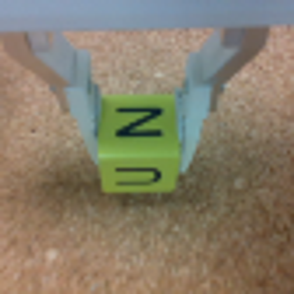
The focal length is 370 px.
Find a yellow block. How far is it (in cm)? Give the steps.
Location: (138, 145)
Edges: (99, 143), (176, 143)
Size in the image = 176 - 99 = 77 px
True size ≈ 3.4 cm
Distance = focal length × true size / size in the image = 370 × 3.4 / 77 = 16.3 cm
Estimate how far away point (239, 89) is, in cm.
24.6
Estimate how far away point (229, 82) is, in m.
0.251
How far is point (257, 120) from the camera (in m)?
0.228
